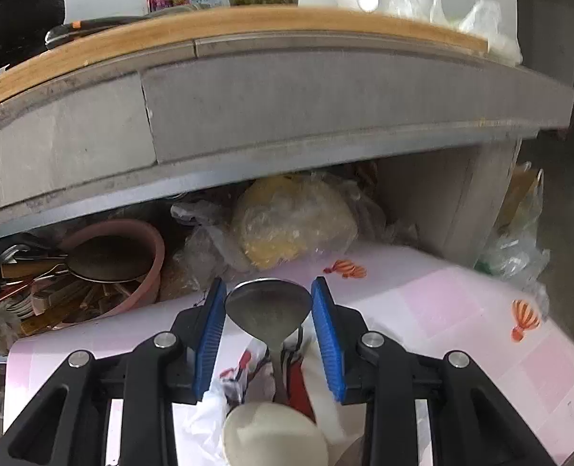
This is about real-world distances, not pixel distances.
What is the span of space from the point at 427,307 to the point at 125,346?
1.252 feet

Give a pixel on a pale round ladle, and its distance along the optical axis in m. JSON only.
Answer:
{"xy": [275, 459], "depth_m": 0.093}

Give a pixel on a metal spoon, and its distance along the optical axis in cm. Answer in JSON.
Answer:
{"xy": [269, 309], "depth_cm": 11.5}

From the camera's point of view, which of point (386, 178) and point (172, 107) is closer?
point (172, 107)

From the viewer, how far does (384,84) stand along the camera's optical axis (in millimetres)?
172

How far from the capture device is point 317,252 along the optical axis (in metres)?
0.419

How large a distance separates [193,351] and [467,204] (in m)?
0.436

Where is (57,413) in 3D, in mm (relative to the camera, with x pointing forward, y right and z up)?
(44, -55, -46)

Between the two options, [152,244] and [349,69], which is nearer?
[349,69]

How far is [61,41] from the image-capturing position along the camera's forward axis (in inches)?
5.14

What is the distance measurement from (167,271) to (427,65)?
1.490 feet

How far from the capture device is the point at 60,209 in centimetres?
17.8

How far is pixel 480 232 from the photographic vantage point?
44.7cm

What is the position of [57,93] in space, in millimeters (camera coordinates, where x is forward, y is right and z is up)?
(110, -127, 76)

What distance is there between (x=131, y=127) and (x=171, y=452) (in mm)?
155

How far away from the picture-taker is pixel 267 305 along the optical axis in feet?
0.376

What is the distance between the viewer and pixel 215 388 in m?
0.129

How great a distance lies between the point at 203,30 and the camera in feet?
0.429

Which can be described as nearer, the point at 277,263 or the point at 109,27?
the point at 109,27
